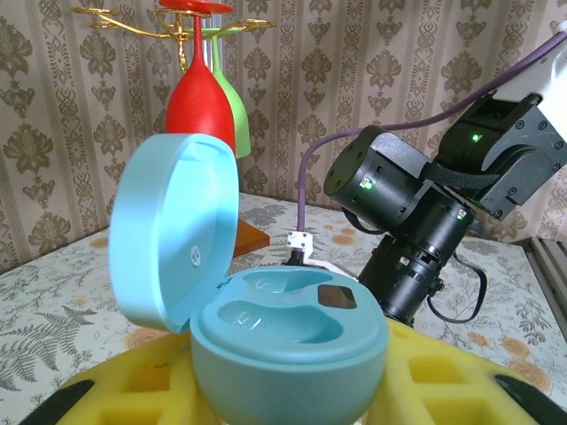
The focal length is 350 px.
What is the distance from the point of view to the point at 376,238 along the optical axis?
63.6 centimetres

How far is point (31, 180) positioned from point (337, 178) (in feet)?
1.57

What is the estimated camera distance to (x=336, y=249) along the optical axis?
591mm

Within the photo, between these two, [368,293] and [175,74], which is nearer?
[368,293]

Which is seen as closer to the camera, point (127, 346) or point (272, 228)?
point (127, 346)

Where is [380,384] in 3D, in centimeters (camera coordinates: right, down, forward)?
(1.7, 3.1, 6.2)

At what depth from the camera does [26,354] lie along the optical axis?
34.7 cm

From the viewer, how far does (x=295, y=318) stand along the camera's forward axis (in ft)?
0.23

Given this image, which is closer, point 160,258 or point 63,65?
point 160,258

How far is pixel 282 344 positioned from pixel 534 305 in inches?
21.17

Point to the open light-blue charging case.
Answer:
[266,328]

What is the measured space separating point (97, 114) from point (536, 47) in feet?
2.47

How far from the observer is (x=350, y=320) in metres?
0.07

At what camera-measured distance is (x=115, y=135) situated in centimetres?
62.8

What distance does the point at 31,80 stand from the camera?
483 millimetres

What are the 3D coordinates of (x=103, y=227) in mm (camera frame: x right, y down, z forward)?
(-342, 26, 639)

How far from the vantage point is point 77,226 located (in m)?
0.59

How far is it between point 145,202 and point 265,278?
0.164 feet
